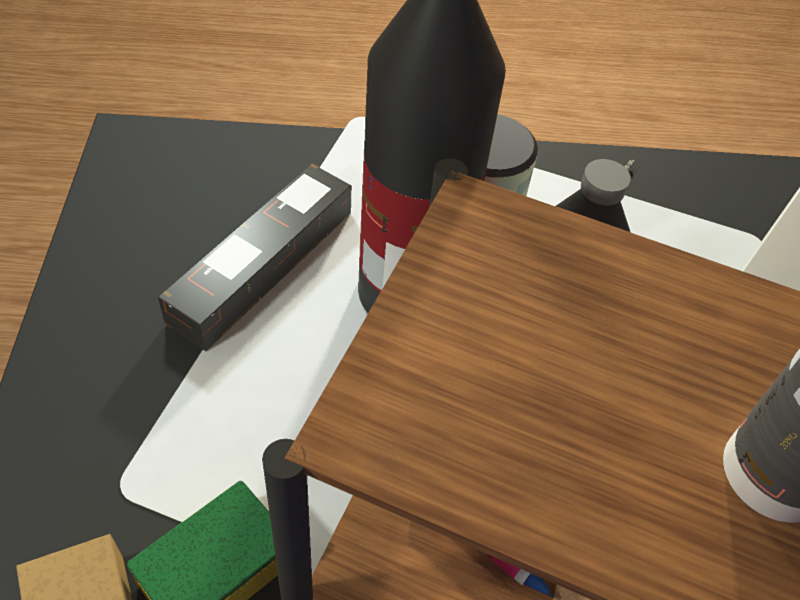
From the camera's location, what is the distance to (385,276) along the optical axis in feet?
2.129

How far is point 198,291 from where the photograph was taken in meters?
0.661

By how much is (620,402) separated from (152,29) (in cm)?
211.5

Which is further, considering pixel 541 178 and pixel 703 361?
pixel 541 178

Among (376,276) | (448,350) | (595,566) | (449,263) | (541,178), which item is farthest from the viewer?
(541,178)

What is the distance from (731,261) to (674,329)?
35.9 cm

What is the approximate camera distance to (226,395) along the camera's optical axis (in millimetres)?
648

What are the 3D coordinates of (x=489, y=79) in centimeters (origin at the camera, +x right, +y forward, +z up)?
(5.5, 51.8, 13.5)

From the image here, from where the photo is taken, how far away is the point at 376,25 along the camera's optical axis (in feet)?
7.586

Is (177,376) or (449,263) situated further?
(177,376)

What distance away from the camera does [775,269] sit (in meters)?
0.748

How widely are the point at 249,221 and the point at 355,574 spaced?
0.303 meters

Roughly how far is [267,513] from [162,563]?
7.1cm

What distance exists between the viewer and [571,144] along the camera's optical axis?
0.850 m

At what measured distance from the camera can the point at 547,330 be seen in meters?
0.441

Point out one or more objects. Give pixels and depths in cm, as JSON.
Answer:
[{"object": "sponge", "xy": [211, 552], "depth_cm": 53.7}]

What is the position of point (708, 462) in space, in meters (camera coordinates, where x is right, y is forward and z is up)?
(0.145, 0.400, -0.077)

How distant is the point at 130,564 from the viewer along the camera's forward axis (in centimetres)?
52.9
